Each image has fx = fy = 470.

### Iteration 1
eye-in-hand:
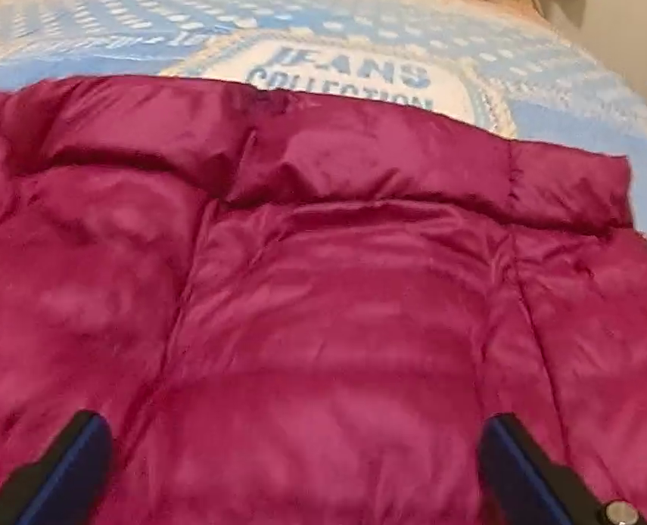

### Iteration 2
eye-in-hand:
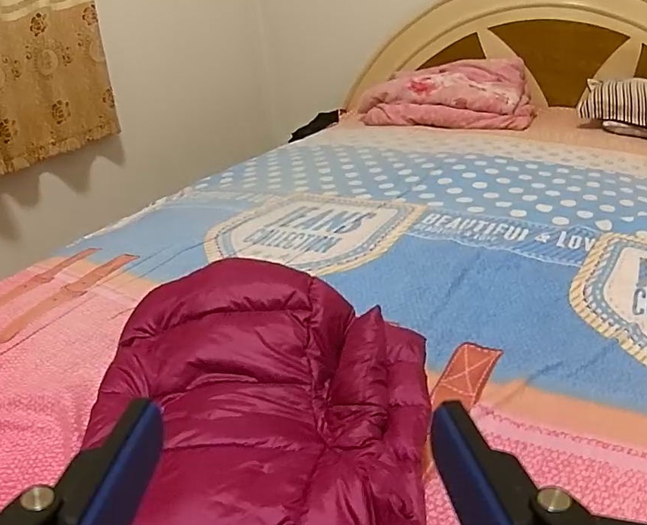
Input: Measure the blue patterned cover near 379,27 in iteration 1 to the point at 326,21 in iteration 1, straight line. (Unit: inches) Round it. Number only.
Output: 3
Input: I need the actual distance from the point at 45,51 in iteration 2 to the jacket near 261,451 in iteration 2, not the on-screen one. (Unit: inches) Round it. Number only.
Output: 64
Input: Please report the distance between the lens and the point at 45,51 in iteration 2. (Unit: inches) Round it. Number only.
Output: 50
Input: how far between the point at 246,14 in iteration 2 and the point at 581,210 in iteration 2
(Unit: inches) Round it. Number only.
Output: 79
